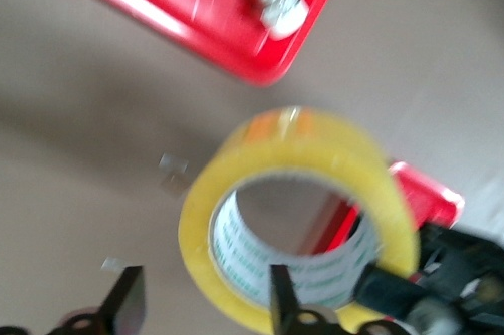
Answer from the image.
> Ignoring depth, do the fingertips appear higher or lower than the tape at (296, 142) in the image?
lower
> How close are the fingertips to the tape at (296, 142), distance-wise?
9.5 centimeters
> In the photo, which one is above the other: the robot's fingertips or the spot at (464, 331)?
the robot's fingertips
